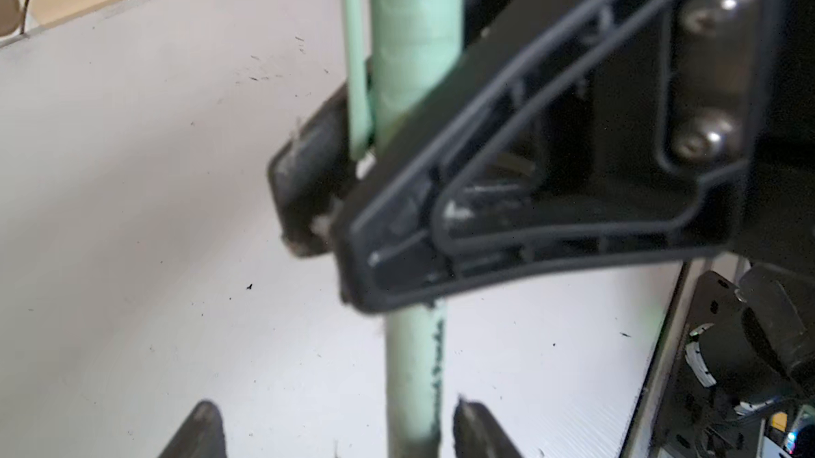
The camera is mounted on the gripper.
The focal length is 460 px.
Query: The gripper needs to line up with the pale green pen; what side-to-side move does that take?
Result: 0.5 inches right
Query: what depth is the pale green pen at
A: 3.4 inches
B: 6.0 inches
Result: A: 3.4 inches
